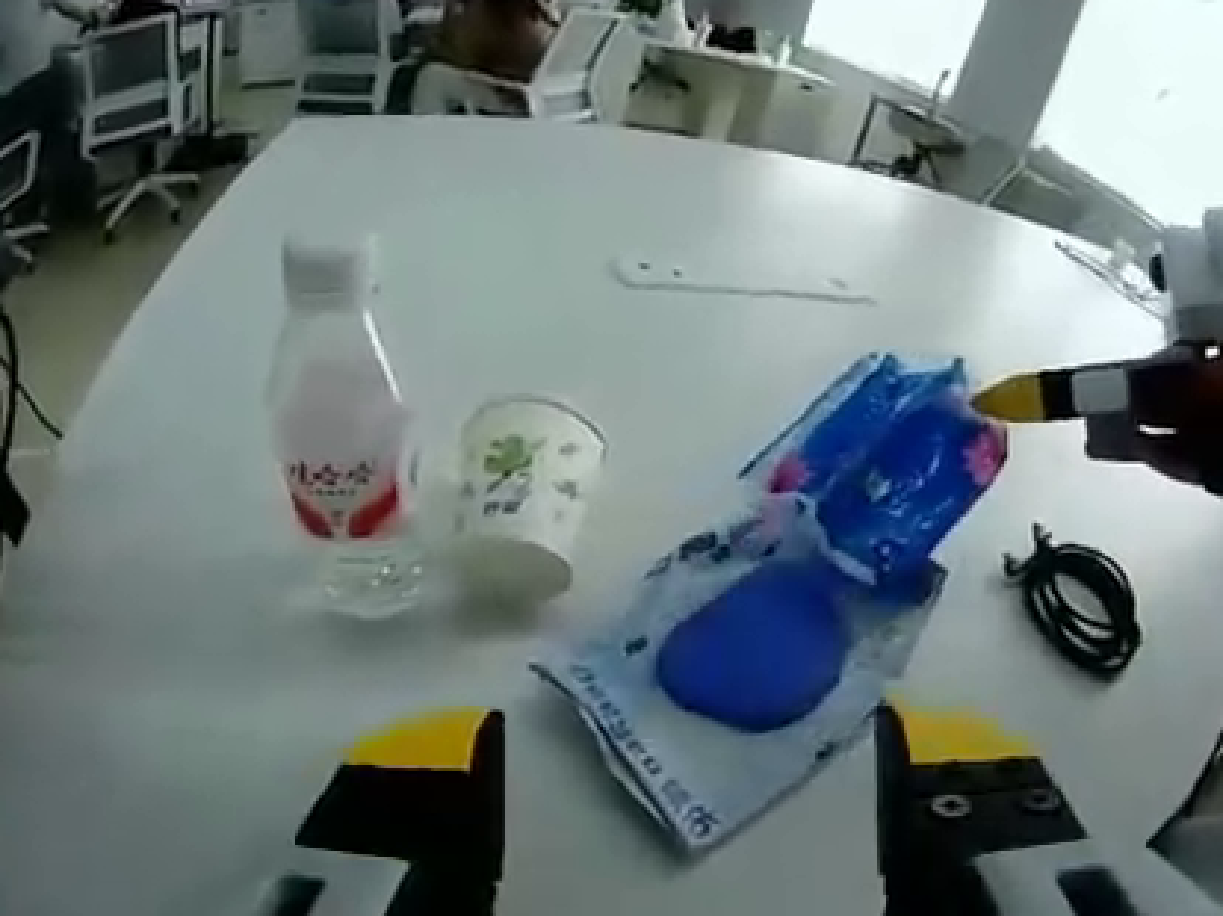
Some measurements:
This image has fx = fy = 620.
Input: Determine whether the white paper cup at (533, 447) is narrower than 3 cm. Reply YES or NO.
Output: NO
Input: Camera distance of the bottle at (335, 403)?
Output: About 17.5 cm from the camera.
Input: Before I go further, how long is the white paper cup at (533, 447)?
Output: Probably 9.6 cm.
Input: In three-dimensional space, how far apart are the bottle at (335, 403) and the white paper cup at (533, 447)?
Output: It's about 11.0 cm.
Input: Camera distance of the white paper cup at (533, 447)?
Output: Around 27.6 cm.
